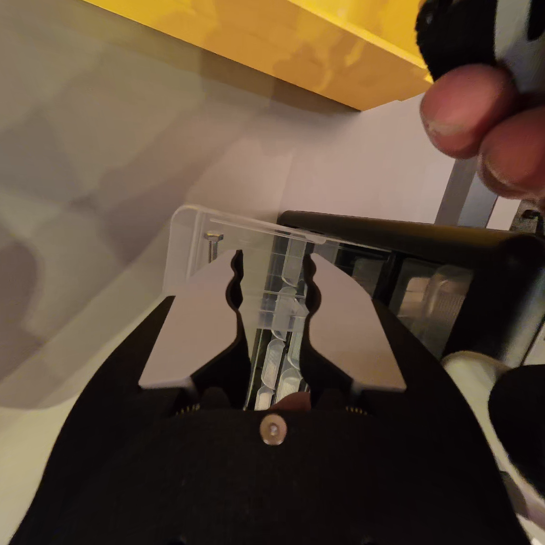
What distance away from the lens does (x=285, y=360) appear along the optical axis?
23.2cm

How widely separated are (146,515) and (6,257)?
25.8 centimetres

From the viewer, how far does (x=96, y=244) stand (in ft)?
0.69

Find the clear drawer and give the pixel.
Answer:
(255, 267)

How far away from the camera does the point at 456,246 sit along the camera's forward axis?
0.08 m

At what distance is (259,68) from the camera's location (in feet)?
0.68

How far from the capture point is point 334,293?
9.5cm

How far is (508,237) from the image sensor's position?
7.3 centimetres

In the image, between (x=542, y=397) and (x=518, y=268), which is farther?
(x=518, y=268)

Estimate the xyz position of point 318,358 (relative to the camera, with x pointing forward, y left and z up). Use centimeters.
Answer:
(6.9, -1.4, -2.6)

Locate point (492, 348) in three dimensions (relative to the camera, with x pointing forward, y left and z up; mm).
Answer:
(74, -71, -25)

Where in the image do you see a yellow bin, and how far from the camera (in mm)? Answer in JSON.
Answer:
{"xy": [265, 44], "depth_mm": 168}

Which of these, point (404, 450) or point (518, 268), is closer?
point (404, 450)

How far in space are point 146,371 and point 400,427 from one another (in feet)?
0.22

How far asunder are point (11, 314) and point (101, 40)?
9.38 inches

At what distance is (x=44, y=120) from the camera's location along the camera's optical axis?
0.577ft

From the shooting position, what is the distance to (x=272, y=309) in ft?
0.80

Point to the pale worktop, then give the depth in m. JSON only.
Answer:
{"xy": [88, 177], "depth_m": 0.194}

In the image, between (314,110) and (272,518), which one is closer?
(272,518)

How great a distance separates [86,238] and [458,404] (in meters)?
0.27
